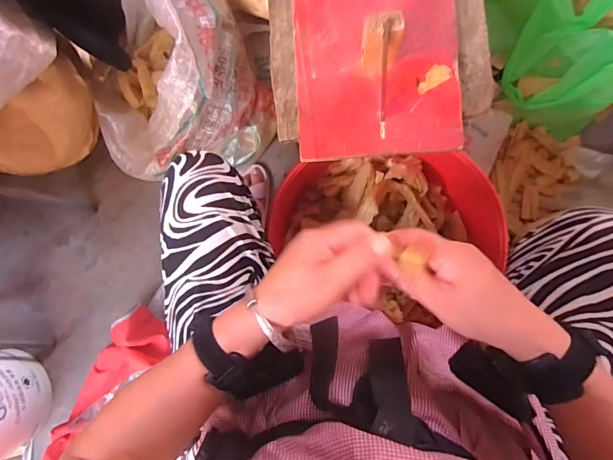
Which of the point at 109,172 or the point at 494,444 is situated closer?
the point at 494,444

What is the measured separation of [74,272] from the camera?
0.958 meters

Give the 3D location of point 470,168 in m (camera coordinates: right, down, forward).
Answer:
(0.209, -0.079, 0.545)

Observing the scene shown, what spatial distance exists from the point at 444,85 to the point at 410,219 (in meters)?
0.236

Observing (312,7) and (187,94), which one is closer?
(312,7)

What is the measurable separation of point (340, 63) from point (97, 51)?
0.556m

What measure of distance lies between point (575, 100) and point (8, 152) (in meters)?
1.098

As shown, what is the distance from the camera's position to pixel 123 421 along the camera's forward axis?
0.991ft

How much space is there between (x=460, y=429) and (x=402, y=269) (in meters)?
0.148

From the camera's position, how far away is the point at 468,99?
45.2 centimetres

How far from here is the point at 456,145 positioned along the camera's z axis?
44.0 centimetres

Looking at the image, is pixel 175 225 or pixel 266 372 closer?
pixel 266 372

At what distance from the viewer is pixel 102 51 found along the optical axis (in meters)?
0.756

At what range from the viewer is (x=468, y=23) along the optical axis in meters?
0.453

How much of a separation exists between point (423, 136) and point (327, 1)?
0.185 metres

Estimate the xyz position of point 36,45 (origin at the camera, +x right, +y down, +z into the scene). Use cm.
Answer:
(-45.1, -30.7, 63.7)

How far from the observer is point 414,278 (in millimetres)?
336

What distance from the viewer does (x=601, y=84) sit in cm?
73.4

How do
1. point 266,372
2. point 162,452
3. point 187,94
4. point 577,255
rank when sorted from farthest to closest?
point 187,94 > point 577,255 > point 266,372 > point 162,452

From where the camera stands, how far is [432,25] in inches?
17.51

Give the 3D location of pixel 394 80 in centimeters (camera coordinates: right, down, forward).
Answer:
(9.2, -15.9, 44.5)

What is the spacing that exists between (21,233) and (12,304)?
0.638 ft

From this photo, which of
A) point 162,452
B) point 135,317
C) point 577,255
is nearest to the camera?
point 162,452
